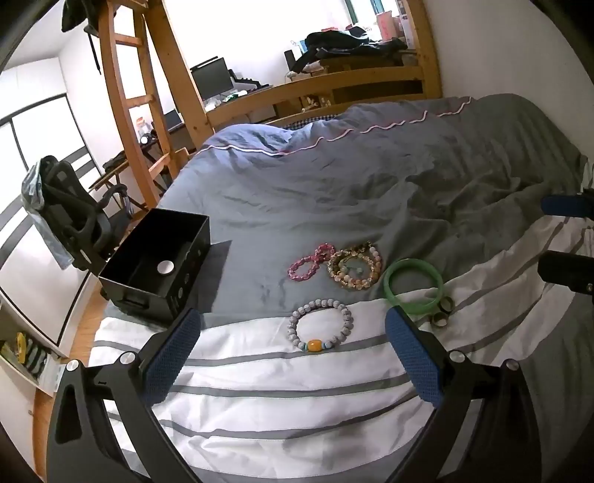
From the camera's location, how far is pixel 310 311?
25.2 centimetres

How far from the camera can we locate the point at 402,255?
26.7 centimetres

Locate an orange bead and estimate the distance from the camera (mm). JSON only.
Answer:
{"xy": [315, 345], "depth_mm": 214}

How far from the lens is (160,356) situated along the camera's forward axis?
0.222ft

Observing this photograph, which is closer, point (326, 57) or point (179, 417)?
point (179, 417)

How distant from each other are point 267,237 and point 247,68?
77.63 inches

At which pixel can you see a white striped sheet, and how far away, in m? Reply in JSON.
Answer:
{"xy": [278, 401], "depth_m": 0.174}

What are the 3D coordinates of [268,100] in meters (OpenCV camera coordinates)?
(-0.106, -0.582, 0.768)

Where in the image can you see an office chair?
(74, 219)

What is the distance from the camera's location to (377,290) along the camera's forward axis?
0.805 ft

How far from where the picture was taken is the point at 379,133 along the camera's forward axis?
51.8 centimetres

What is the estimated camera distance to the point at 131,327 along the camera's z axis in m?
0.245

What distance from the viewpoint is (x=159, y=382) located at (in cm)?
6.3

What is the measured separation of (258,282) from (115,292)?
0.207m

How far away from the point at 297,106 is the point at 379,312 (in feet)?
6.456

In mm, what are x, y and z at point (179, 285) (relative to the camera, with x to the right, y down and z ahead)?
(-152, 51, 274)

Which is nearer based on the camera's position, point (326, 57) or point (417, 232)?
point (417, 232)

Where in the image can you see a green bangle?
(414,287)

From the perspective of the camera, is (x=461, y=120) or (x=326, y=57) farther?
(x=326, y=57)

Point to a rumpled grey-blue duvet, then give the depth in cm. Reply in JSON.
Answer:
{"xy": [334, 178], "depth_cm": 42.4}

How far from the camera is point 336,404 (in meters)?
0.159

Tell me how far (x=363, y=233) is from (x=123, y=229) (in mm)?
1472

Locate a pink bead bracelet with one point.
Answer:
(310, 263)
